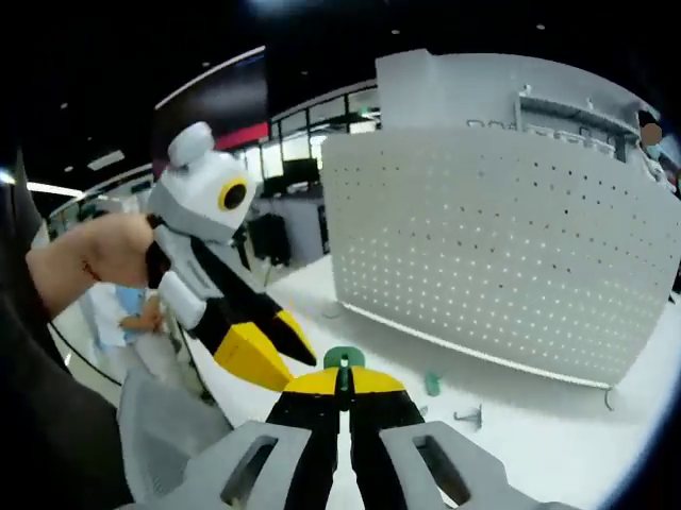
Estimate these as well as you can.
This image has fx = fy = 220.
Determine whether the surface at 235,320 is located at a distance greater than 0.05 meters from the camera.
yep
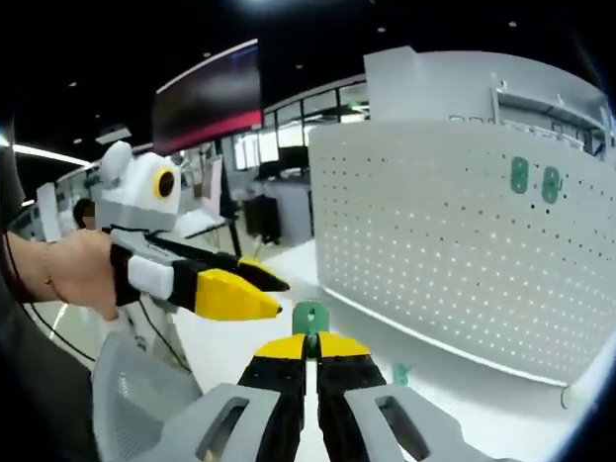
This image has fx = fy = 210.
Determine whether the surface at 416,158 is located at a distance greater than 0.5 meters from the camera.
nope
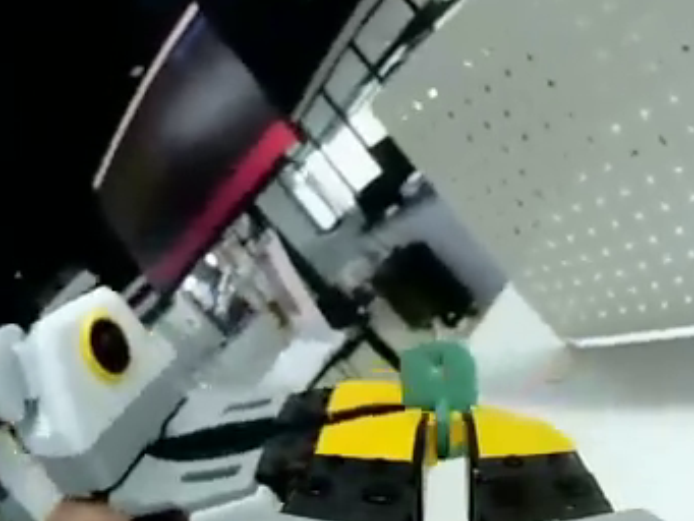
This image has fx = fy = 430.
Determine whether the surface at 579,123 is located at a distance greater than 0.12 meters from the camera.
yep
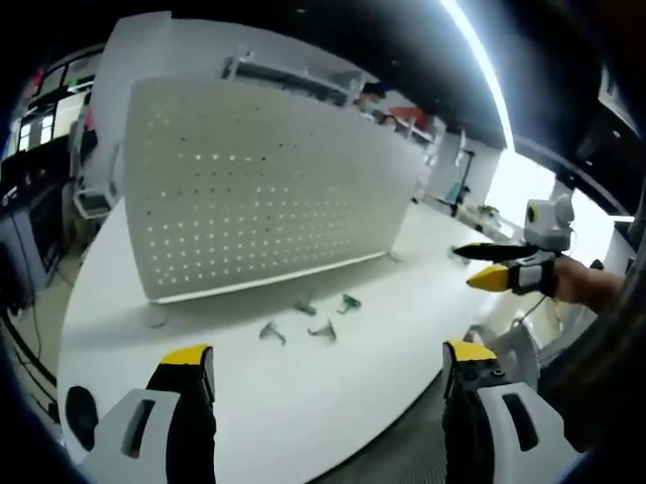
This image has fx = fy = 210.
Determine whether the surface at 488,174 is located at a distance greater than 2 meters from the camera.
yep
